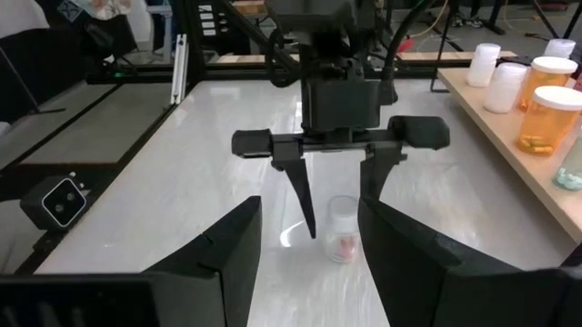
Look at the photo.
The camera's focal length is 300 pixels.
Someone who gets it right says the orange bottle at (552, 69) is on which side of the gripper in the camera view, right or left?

right

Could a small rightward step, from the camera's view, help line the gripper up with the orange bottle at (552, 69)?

yes

